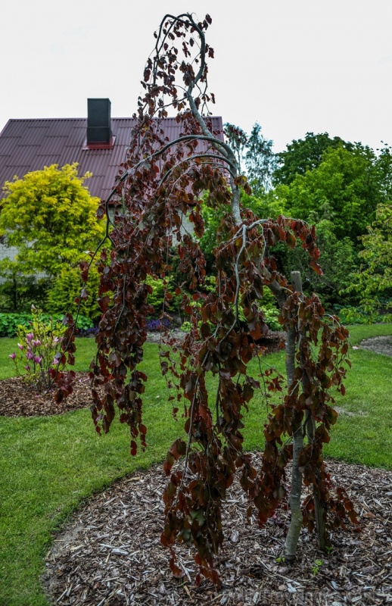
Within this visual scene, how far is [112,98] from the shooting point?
14078 millimetres

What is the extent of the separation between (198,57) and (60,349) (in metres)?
2.11

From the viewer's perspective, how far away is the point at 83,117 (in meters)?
15.5

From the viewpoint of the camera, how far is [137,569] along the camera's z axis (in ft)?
6.72

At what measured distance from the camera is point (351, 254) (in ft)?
35.9

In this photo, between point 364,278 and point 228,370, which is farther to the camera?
point 364,278

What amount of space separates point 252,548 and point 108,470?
1414 mm

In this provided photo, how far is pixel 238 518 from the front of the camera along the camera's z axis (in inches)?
93.8

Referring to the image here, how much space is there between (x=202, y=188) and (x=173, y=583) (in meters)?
1.89

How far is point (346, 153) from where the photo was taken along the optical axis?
14.5 m

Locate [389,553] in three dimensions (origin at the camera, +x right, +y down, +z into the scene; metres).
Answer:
(0.90, 1.16, 2.02)

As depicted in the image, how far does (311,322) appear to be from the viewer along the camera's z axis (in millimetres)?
1549

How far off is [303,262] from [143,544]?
9.41 meters

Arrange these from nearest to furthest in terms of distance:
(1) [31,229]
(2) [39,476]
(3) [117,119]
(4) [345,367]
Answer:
(2) [39,476]
(4) [345,367]
(1) [31,229]
(3) [117,119]

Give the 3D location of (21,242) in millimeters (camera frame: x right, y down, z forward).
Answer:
(-3757, -1312, 9359)

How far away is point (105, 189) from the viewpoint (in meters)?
12.6

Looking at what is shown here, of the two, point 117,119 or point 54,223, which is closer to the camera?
point 54,223

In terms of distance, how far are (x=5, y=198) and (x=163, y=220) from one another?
8.94m

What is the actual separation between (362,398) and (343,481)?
2.12 meters

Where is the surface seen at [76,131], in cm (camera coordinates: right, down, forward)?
(-406, -581, 1472)

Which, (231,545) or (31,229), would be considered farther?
(31,229)

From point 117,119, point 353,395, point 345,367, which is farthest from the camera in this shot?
point 117,119

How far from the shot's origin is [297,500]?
79.7 inches
